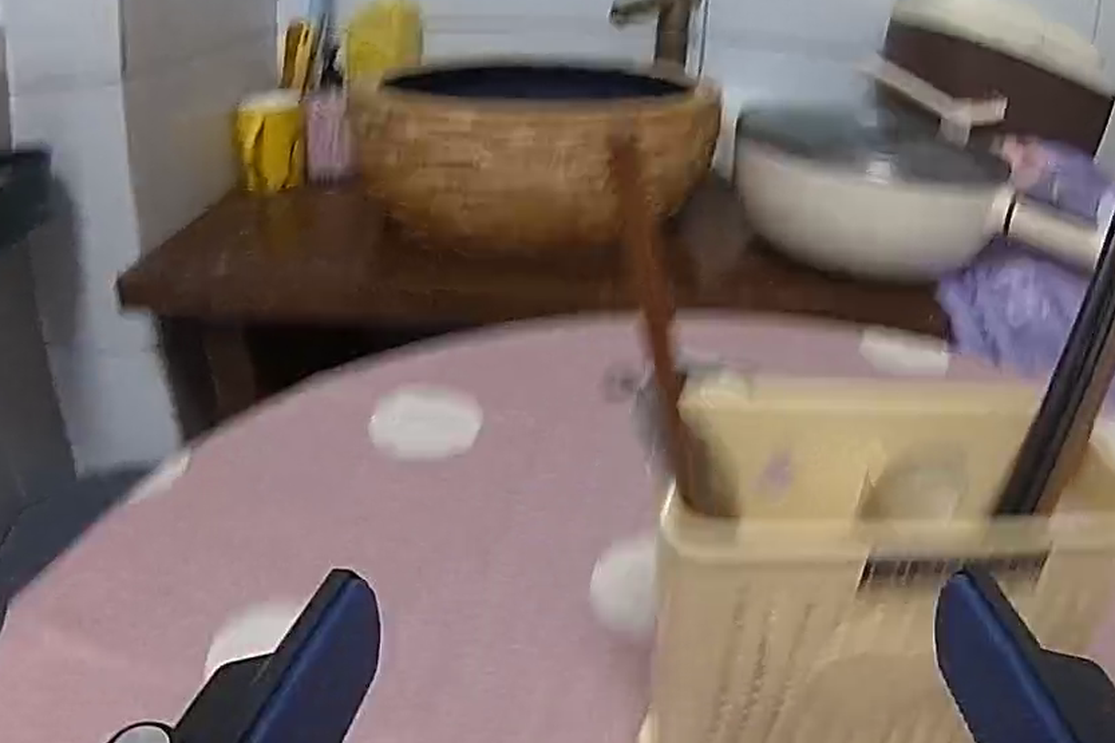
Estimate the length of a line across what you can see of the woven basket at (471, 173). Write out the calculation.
Actual span ~ 33.9 cm
Opposite edges: (356, 157), (711, 157)
Span in the image = 711 - 356 = 355 px
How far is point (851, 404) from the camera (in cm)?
25.1
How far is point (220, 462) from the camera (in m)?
0.43
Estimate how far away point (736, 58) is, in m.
1.06
